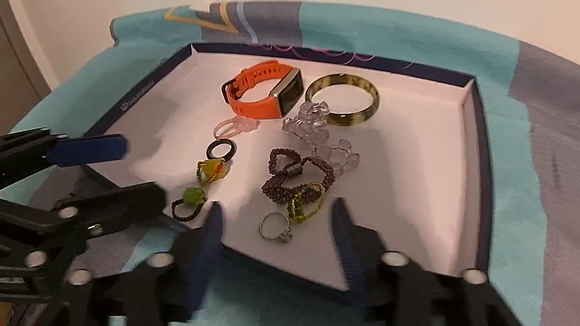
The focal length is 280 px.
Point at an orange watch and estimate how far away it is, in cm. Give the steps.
Position in the image: (287, 92)
Edge pixels: (224, 99), (302, 82)
Span in the image = sqrt((302 - 224)^2 + (99 - 82)^2) = 80 px
True span ≈ 6.7 cm
Distance from the camera = focal length * true span / span in the image = 280 * 6.7 / 80 = 23.4 cm
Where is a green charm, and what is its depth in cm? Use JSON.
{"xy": [194, 196], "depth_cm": 17.5}
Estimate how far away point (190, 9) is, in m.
0.382
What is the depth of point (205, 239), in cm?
9.0
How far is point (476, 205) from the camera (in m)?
0.127
